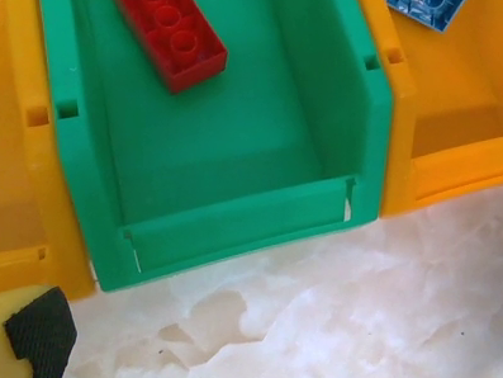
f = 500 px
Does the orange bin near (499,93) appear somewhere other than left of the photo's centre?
Yes
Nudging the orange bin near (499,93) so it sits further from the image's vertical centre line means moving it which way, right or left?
Right
